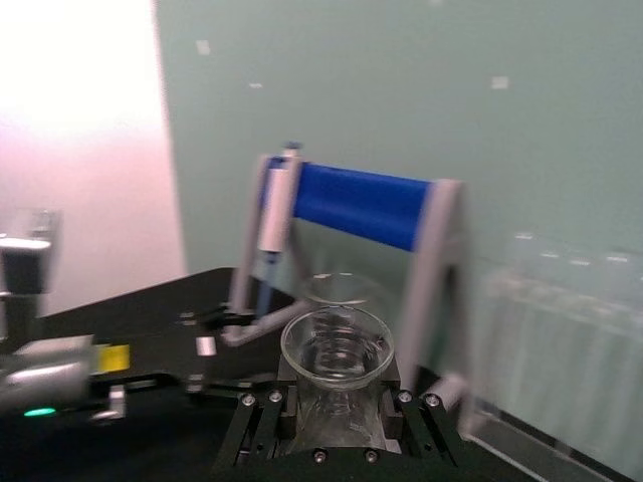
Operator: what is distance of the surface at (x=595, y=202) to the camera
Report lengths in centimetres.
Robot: 35.0 centimetres
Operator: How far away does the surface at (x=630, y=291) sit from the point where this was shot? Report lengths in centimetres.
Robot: 30.6 centimetres
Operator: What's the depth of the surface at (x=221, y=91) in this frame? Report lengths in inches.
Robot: 30.2 inches
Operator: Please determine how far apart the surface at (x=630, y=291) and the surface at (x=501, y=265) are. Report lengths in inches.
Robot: 5.3 inches
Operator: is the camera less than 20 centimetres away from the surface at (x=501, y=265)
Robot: Nope
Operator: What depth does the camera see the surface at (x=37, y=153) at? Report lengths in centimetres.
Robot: 83.0 centimetres
